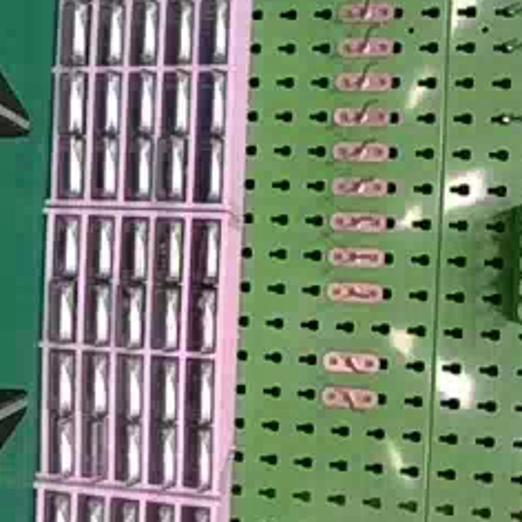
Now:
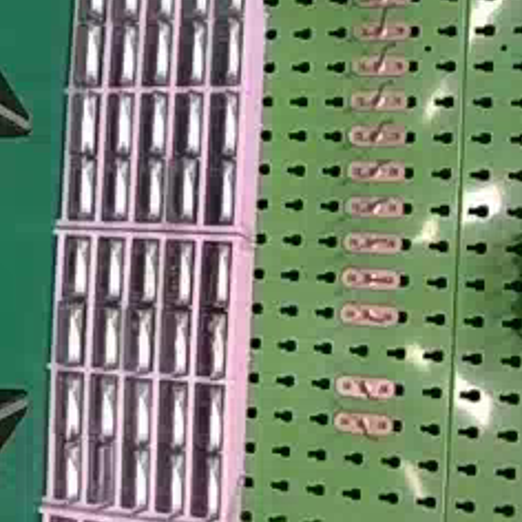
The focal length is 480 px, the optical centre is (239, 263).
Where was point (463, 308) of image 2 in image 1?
[445, 284]
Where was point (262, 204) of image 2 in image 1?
[249, 184]
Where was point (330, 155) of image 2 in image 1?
[316, 136]
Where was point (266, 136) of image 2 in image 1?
[253, 116]
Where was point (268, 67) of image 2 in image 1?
[254, 47]
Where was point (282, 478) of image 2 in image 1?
[270, 452]
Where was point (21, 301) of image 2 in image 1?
[12, 280]
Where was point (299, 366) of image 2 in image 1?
[287, 342]
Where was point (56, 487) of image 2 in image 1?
[50, 462]
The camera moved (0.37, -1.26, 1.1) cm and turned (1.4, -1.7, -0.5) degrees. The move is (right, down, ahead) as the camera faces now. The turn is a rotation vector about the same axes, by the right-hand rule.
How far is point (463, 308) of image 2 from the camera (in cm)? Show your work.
Match in image 1: (445, 284)
Lens distortion: small
Corrected for the turn = (445, 284) rotated by (-1.4, 1.7, 0.5) degrees = (462, 298)
Disparity in y = 298 - 308 = -10 px
Pixels from centre = 298 - 263 = 35 px
Depth = (focal length * move down - pixels from centre * move ahead) / disparity = (480 * (-1.26) - 35 * 1.1) / (-10) = (-604.8 - 38.5) / (-10) = -643.3 / (-10) = 64.3 cm
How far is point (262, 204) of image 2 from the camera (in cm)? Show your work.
Match in image 1: (249, 184)
Lens distortion: small
Corrected for the turn = (249, 184) rotated by (-1.4, 1.7, 0.5) degrees = (264, 196)
Disparity in y = 196 - 204 = -8 px, too small to triangulate
Depth: about 70.3 cm
